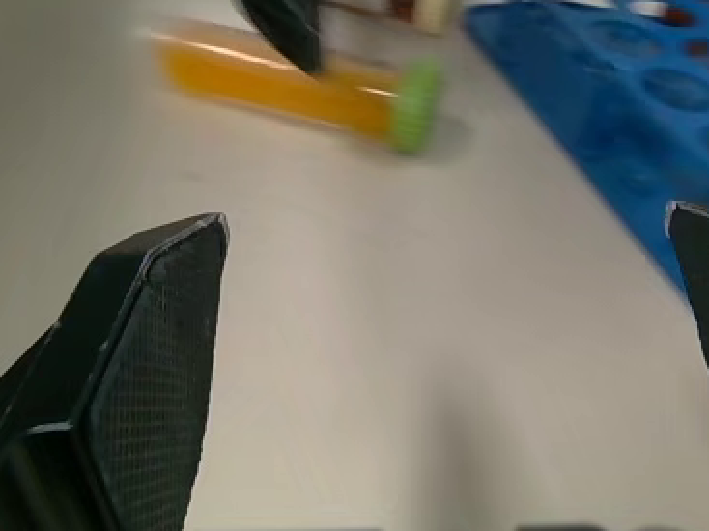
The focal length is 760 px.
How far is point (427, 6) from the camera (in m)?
0.33
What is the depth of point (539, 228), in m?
0.26
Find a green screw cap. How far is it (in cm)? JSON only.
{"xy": [422, 83], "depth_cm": 26.4}
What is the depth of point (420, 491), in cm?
17.8
